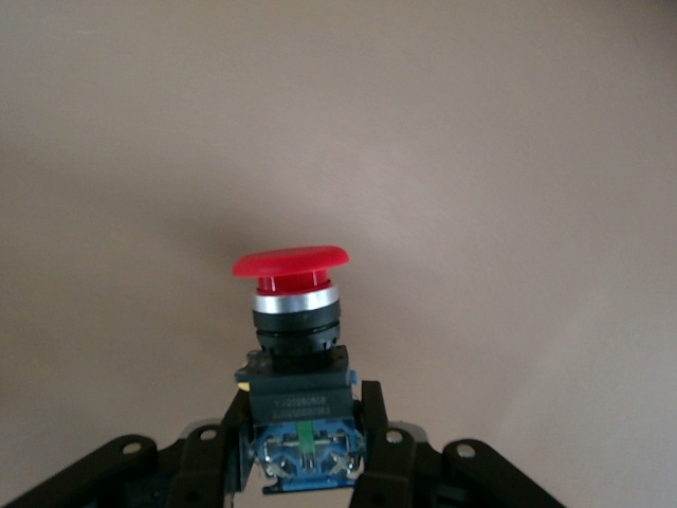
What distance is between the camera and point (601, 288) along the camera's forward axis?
0.34m

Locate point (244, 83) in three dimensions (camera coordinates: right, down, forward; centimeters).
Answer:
(-7.2, -12.9, 30.4)

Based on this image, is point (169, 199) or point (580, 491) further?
point (580, 491)

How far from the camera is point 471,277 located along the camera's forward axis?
13.02 inches

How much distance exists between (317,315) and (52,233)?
279 mm

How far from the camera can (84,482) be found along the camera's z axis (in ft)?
0.32

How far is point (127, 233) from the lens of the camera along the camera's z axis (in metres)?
0.31

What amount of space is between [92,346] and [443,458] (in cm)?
31.2

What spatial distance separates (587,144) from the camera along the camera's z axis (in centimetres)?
32.0

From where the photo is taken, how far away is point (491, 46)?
307mm

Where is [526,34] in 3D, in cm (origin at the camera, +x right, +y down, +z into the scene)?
(14.0, -16.8, 30.8)

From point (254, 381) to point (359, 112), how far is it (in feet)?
0.77

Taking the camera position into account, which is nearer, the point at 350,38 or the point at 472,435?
the point at 350,38

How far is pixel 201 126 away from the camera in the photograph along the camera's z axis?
1.005 feet

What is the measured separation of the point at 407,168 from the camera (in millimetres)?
317

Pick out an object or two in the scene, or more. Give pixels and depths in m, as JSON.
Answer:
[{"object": "red-capped button", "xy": [293, 350], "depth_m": 0.134}]

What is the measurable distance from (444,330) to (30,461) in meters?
0.36

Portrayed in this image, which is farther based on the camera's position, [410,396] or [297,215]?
[410,396]
